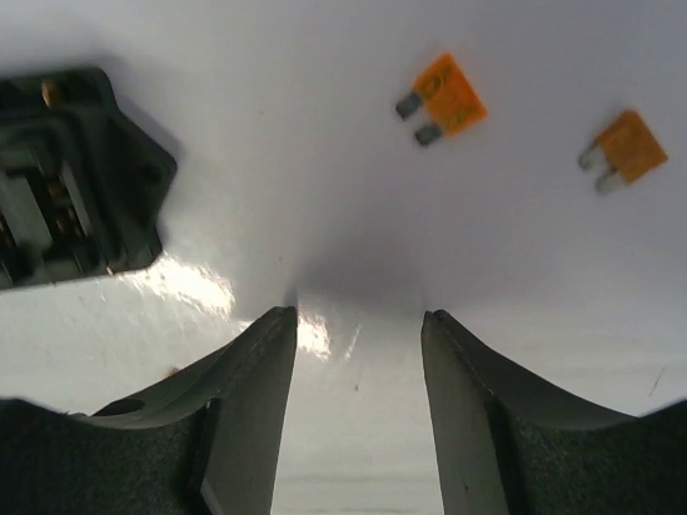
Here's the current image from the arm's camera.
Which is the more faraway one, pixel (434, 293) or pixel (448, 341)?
pixel (434, 293)
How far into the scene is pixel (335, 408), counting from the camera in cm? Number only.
16.8
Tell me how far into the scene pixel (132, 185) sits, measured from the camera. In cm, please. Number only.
12.4
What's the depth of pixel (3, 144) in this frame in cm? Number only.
10.1
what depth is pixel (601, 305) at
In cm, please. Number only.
15.7
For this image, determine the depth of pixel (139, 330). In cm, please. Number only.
15.2
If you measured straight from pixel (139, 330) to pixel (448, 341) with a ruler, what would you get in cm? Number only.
9.6
